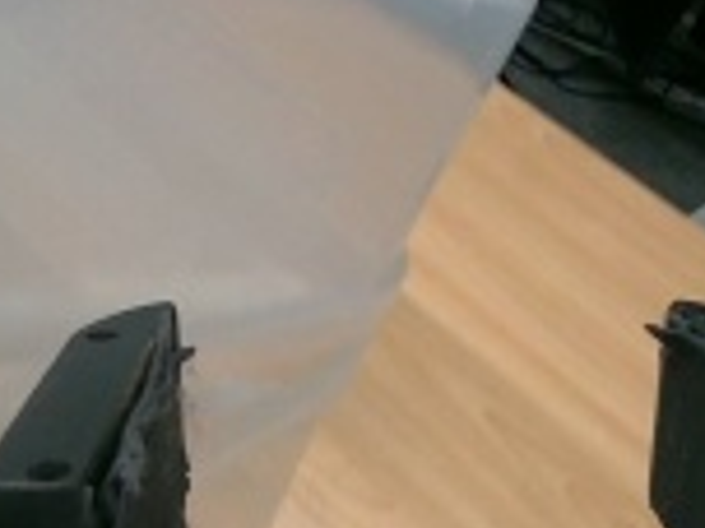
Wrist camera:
[request] Which lies at the greater depth: point (81, 405) or point (674, 270)?
A. point (81, 405)
B. point (674, 270)
[reply] B
[request] Point (605, 284): less than 20 centimetres from camera?
A. No
B. Yes
[reply] A
[request] Could you estimate how far point (670, 81) is from the camera?
A. 130.4 centimetres
B. 87.6 centimetres
C. 194.1 centimetres
[reply] C
[request] For the log: distance between point (674, 270) and point (670, 81)?
A. 270.2 centimetres
B. 159.5 centimetres
[reply] B
